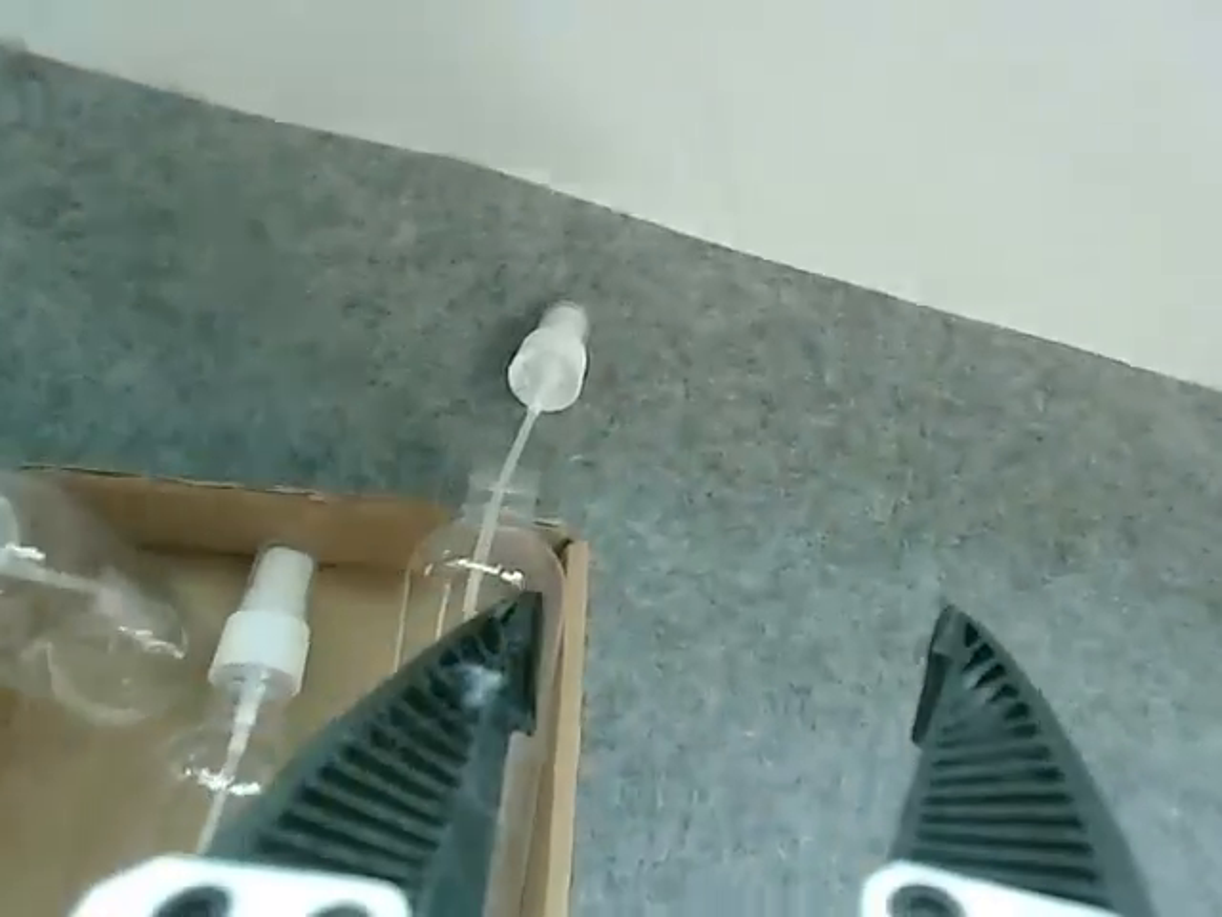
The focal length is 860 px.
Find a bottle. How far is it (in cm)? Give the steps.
Pixel: (90, 625)
Endpoints: (94, 516), (94, 723)
Size in the image = 723 - 516 = 207 px
Physical size: about 5.6 cm
Depth = focal length * physical size / size in the image = 860 * 5.6 / 207 = 23.3 cm
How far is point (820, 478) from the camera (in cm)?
30.3
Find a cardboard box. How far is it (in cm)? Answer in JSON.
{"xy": [83, 793], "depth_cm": 22.5}
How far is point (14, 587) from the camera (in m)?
0.22
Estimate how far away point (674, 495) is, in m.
0.29
